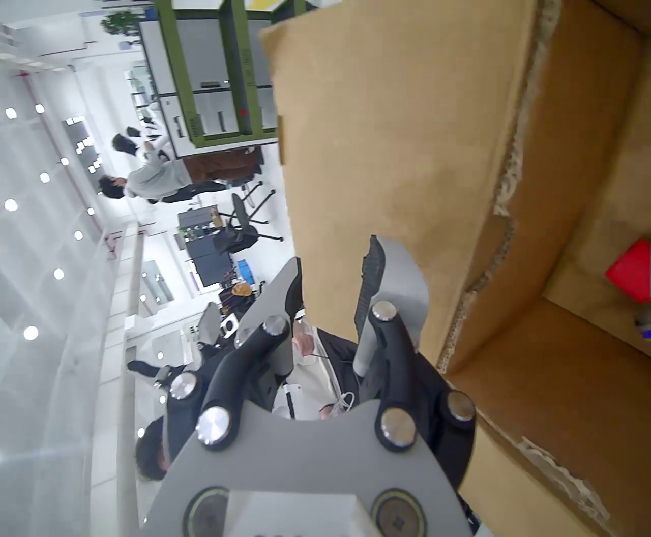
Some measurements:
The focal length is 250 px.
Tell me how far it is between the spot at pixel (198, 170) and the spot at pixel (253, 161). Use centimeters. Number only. 55
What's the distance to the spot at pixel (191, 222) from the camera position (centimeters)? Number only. 521
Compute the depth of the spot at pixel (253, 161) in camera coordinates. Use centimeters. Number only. 254
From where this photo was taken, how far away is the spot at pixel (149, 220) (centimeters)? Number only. 576
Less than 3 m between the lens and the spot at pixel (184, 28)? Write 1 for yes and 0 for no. 1
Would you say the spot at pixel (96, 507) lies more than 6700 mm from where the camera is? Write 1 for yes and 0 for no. 0
